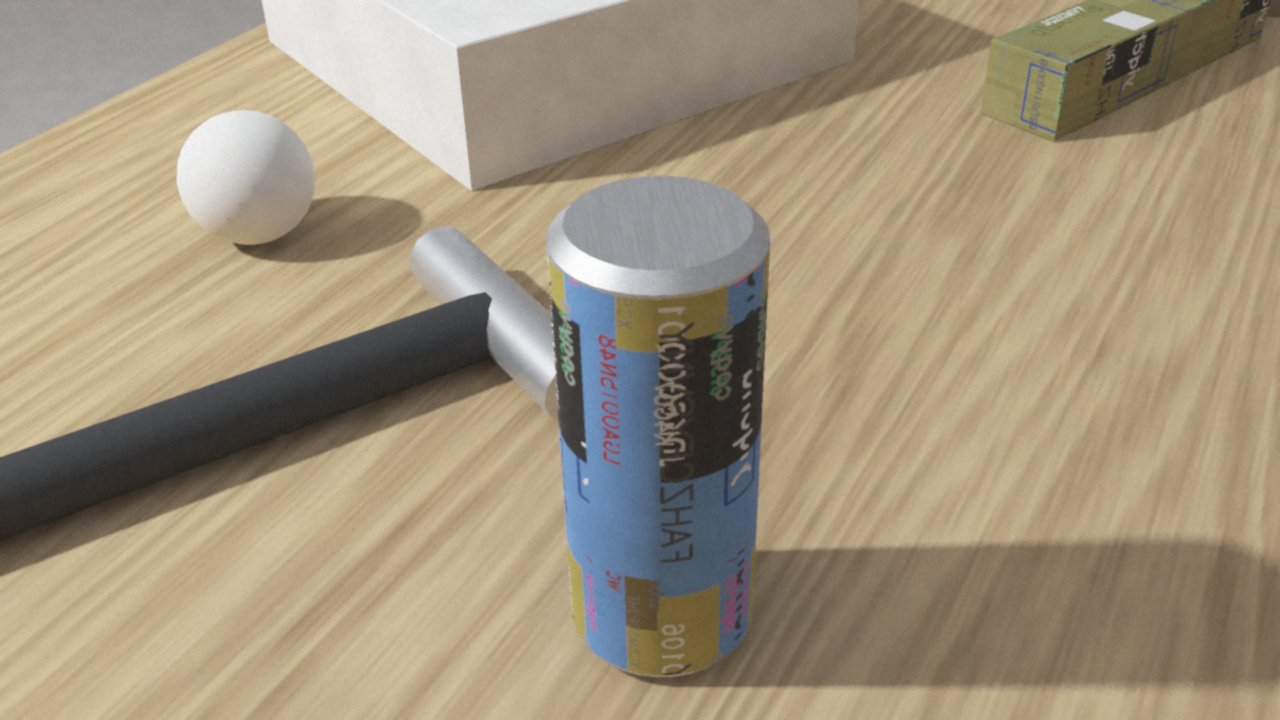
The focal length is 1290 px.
**Is the ball near (246, 177) at less than 820 millimetres from the camera? True or false?**
True

**Where along the depth axis is the hammer near (295, 389), counting from the camera, in millimeters? Roughly is fine. Write numbers in words.**
Four hundred forty-one millimetres

**Checking: how far is the ball near (246, 177) from the box near (1108, 57), in millimeters? Roughly is fine. Write numbers in words.**
Four hundred eight millimetres

**How far is the can near (660, 416) away from the hammer near (295, 389), in millimeters? Roughly is fine. Write numbers in words.**
One hundred eighty-four millimetres

**How far into the scene is the spot at (1072, 0), counting from the camera, in millimeters? Roughly is fine. Write numbers in words.**
Seven hundred eighty-four millimetres

**Estimate the true distance between the spot at (832, 590) and the spot at (688, 499). Give it in millimeters. Roughly is fine. Write numbers in words.**
Ninety millimetres

**dist the spot at (604, 446) to the spot at (1203, 9), in millimeters? Roughly is fine. Write numbers in words.**
Five hundred seven millimetres

